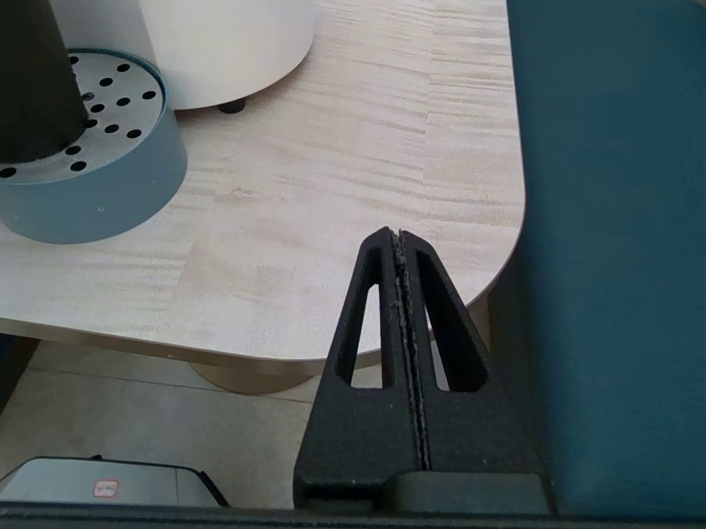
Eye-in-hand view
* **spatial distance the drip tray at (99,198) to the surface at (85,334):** 2.9 in
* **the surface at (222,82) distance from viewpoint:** 12.5 in
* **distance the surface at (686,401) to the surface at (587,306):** 6.0 in
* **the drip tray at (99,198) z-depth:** 9.9 in
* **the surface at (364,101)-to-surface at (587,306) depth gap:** 10.2 in
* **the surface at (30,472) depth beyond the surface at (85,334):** 18.8 in
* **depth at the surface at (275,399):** 39.8 in
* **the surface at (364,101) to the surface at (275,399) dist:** 31.2 in
